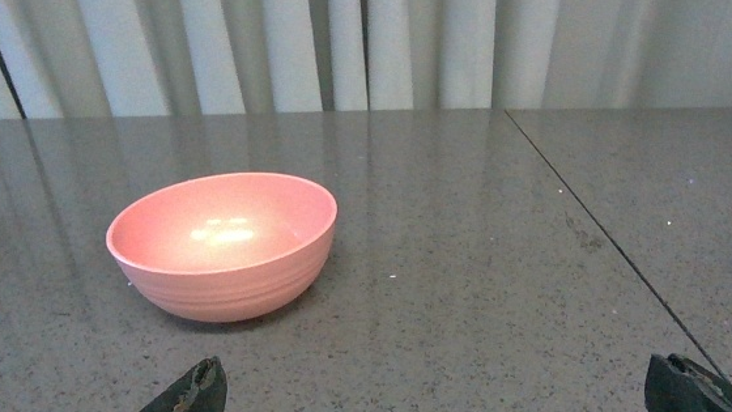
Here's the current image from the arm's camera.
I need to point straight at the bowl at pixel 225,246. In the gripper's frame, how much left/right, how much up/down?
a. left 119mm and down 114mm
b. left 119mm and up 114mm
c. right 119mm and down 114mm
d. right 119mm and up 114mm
a

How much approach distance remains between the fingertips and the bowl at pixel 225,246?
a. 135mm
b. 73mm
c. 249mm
c

